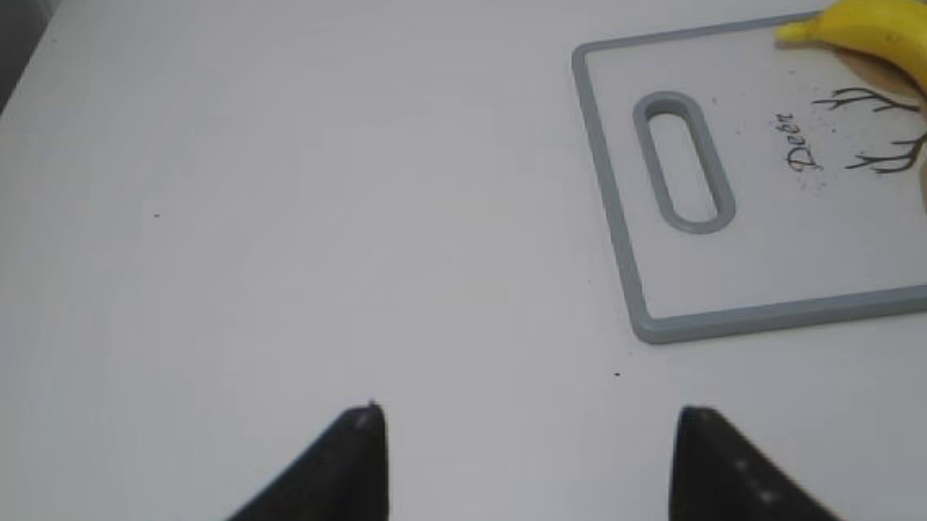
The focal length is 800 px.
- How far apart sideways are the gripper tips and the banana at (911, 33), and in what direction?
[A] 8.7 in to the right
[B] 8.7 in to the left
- A
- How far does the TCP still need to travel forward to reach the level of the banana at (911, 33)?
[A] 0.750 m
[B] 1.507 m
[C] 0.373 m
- C
